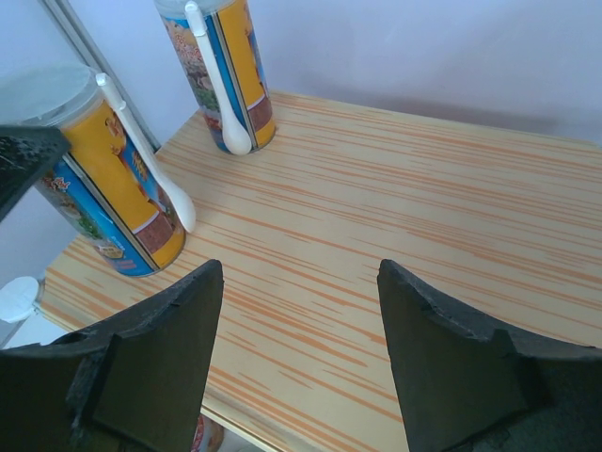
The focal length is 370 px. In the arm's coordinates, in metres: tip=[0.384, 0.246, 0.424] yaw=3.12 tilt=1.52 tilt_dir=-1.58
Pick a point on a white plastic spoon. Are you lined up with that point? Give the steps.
White plastic spoon: at (181, 200)
Spot straight below the gripper: (329, 347)
Gap right in the picture ≈ -0.101 m
Gap up in the picture ≈ 0.101 m
Picture right, in the arm's axes = (cos(yaw), sin(yaw)) = (cos(3.12), sin(3.12)) = (-1.000, 0.022)
Picture up, in the arm's axes = (-sin(yaw), cos(yaw)) = (-0.022, -1.000)
Move = gap right * picture right + gap up * picture up = -0.101 * (-1.000, 0.022) + 0.101 * (-0.022, -1.000) = (0.099, -0.103) m
Target = tip + move = (0.384, 0.246) + (0.099, -0.103) = (0.483, 0.143) m
Length of the move = sqrt(0.099^2 + (-0.103)^2) = 0.143 m
Lined up (within 0.02 m)? 0.143 >= 0.02, so no
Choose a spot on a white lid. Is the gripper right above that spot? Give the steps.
White lid: at (20, 294)
Spot straight below the gripper: (329, 347)
Gap right in the picture ≈ -0.239 m
Gap up in the picture ≈ 0.050 m
Picture right, in the arm's axes = (cos(yaw), sin(yaw)) = (cos(3.12), sin(3.12)) = (-1.000, 0.022)
Picture up, in the arm's axes = (-sin(yaw), cos(yaw)) = (-0.022, -1.000)
Move = gap right * picture right + gap up * picture up = -0.239 * (-1.000, 0.022) + 0.050 * (-0.022, -1.000) = (0.238, -0.055) m
Target = tip + move = (0.384, 0.246) + (0.238, -0.055) = (0.622, 0.191) m
Length of the move = sqrt(0.238^2 + (-0.055)^2) = 0.244 m
Lined up (within 0.02 m)? 0.244 >= 0.02, so no
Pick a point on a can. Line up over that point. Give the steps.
Can: at (101, 187)
Spot straight below the gripper: (329, 347)
Gap right in the picture ≈ -0.122 m
Gap up in the picture ≈ 0.071 m
Picture right, in the arm's axes = (cos(yaw), sin(yaw)) = (cos(3.12), sin(3.12)) = (-1.000, 0.022)
Picture up, in the arm's axes = (-sin(yaw), cos(yaw)) = (-0.022, -1.000)
Move = gap right * picture right + gap up * picture up = -0.122 * (-1.000, 0.022) + 0.071 * (-0.022, -1.000) = (0.120, -0.074) m
Target = tip + move = (0.384, 0.246) + (0.120, -0.074) = (0.504, 0.172) m
Length of the move = sqrt(0.120^2 + (-0.074)^2) = 0.141 m
Lined up before the move (within 0.02 m)? 0.141 >= 0.02, so no
